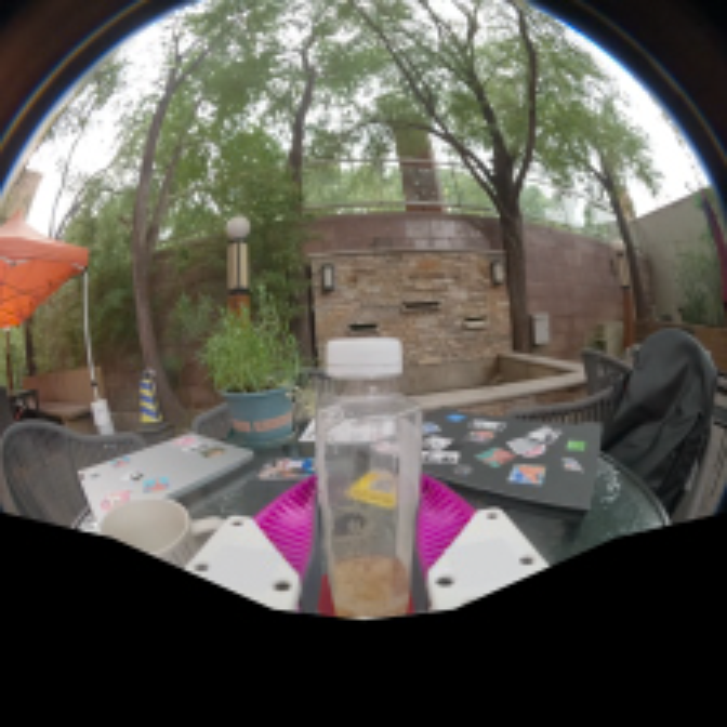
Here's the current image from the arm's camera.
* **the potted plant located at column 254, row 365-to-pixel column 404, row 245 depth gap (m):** 2.6
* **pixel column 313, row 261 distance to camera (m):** 2.9
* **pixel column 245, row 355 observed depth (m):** 0.5
